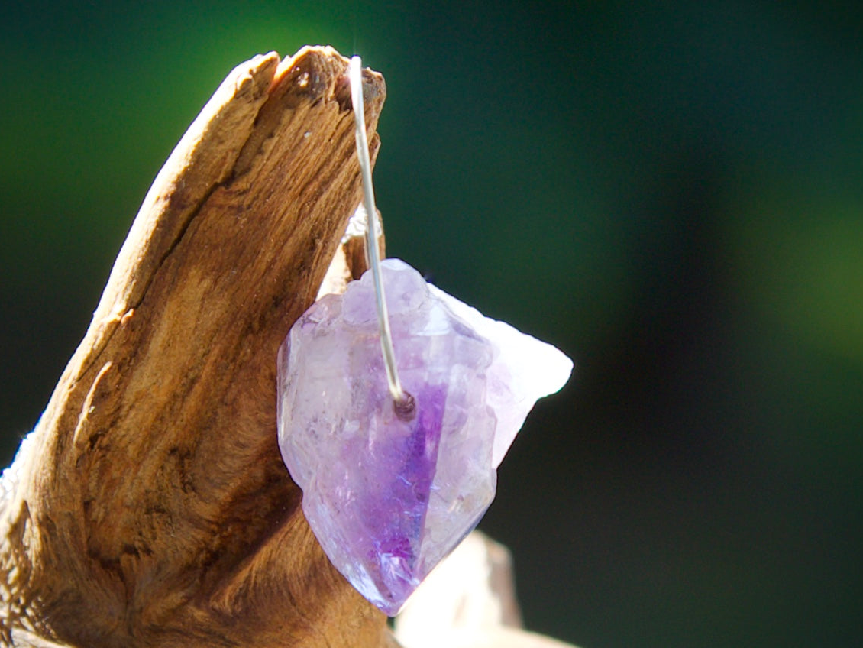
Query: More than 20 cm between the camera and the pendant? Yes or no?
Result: No.
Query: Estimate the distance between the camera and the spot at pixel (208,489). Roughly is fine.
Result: From the viewpoint of this photo, the spot at pixel (208,489) is 14 cm away.
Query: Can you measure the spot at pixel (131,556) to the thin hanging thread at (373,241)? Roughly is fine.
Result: Straight-line distance, the spot at pixel (131,556) to the thin hanging thread at (373,241): 4 cm.
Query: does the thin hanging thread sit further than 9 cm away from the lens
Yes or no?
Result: Yes.
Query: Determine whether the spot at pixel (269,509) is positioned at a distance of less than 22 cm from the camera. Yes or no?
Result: Yes.
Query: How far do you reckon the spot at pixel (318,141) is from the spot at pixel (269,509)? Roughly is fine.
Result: A string stretched from the spot at pixel (318,141) to the spot at pixel (269,509) would measure 4 cm.
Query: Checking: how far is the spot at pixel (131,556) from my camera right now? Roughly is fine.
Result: The spot at pixel (131,556) appears at a camera distance of 14 cm.
